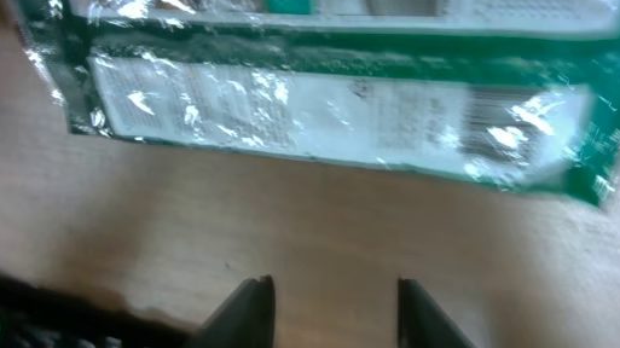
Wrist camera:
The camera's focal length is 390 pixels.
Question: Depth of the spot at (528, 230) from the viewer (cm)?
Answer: 20.3 centimeters

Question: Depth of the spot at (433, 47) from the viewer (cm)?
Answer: 14.7 centimeters

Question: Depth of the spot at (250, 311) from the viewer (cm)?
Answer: 8.1 centimeters

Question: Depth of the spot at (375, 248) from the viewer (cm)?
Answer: 24.1 centimeters

